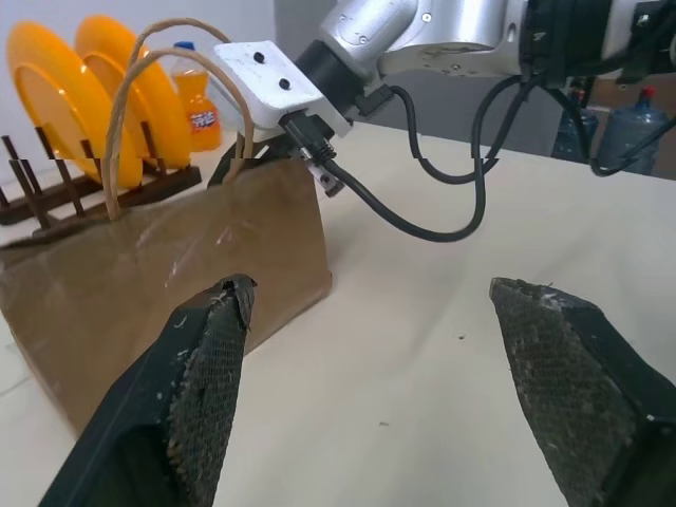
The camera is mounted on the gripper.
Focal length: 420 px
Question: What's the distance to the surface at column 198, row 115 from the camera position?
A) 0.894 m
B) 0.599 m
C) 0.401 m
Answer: B

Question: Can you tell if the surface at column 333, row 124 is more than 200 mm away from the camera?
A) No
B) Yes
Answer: B

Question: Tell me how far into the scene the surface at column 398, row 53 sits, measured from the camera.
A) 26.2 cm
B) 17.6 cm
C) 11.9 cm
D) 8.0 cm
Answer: A

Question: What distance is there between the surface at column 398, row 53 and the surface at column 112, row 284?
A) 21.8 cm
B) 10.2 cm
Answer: A

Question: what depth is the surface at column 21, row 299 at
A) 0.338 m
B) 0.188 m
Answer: B

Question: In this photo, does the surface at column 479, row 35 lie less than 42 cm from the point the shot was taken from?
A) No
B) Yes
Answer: B

